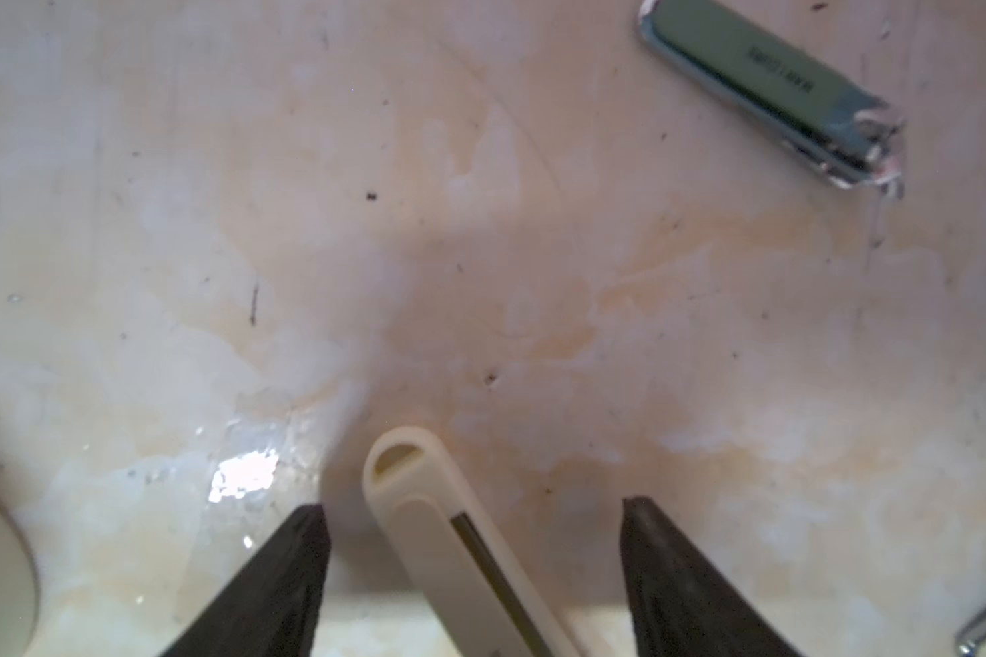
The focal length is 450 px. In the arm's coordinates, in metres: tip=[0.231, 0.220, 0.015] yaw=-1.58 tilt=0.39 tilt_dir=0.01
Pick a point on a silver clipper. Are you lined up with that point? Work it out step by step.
Silver clipper: pixel (751, 81)
Where the gripper would land: (468, 538)
Gap right in the image: about 0.055 m
Gap up in the image: about 0.090 m
Image right, in the arm's axes = (cos(yaw), sin(yaw)) = (cos(-1.58), sin(-1.58)) = (-0.009, -1.000)
Image up, in the arm's axes = (-sin(yaw), cos(yaw)) = (1.000, -0.009)
Move = gap right * image right + gap up * image up = 0.055 * (-0.009, -1.000) + 0.090 * (1.000, -0.009) = (0.090, -0.056) m
New position = tip + move = (0.231, 0.220) + (0.090, -0.056) = (0.321, 0.164) m
Distance to move = sqrt(0.090^2 + (-0.056)^2) = 0.106 m
Lined up (within 0.02 m)? 0.106 >= 0.02, so no
